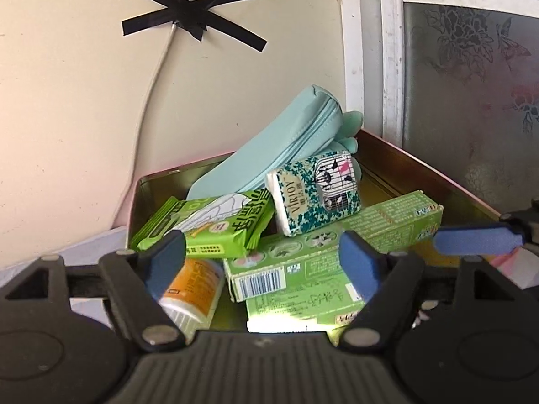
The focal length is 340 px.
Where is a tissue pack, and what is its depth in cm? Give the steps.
Pixel: (315, 196)
Edge pixels: (305, 159), (327, 224)
Size in pixels = √((327 - 305)² + (224 - 159)²) = 69 px
Real size ≈ 5.5 cm
Depth = focal length · real size / size in pixels = 340 · 5.5 / 69 = 27.1 cm
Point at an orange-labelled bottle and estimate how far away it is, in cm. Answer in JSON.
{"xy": [192, 288], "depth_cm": 24.2}
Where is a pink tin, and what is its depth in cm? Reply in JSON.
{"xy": [429, 169], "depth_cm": 31.4}
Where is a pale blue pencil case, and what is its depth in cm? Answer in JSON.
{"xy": [269, 146], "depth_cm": 32.3}
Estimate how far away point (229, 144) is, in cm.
47.8
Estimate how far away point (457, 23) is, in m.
0.378
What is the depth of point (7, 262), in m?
0.357
